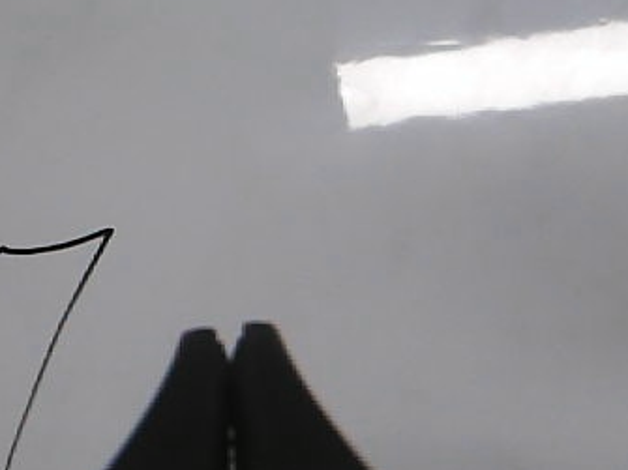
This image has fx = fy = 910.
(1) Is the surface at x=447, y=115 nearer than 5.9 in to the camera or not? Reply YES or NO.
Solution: NO
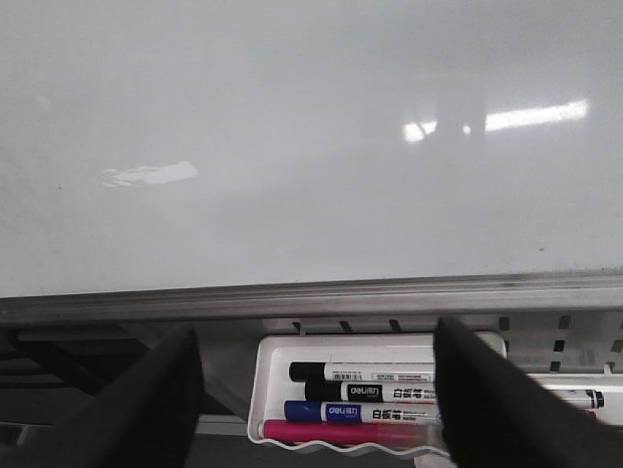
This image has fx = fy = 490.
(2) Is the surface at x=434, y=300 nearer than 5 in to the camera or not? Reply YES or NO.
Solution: NO
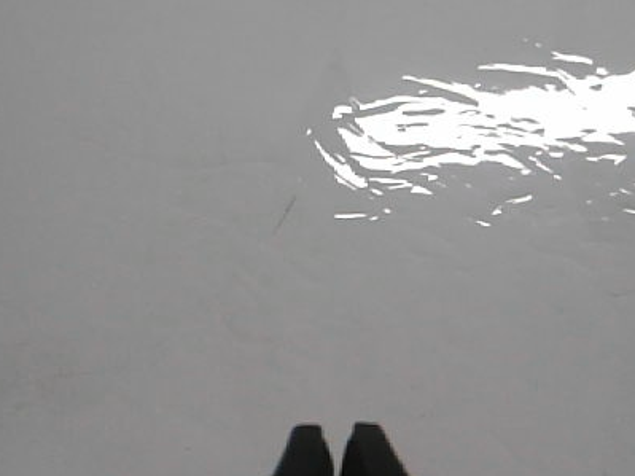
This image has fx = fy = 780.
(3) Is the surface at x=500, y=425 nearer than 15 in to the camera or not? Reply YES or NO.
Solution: YES
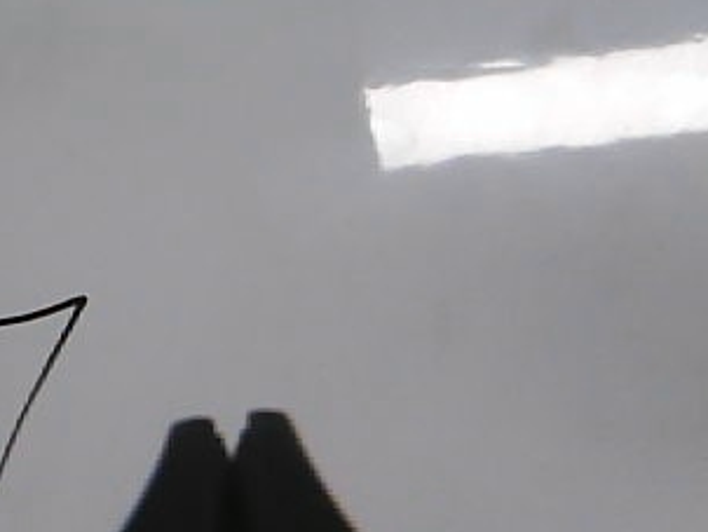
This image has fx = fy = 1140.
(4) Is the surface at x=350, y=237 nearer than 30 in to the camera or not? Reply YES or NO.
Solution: YES
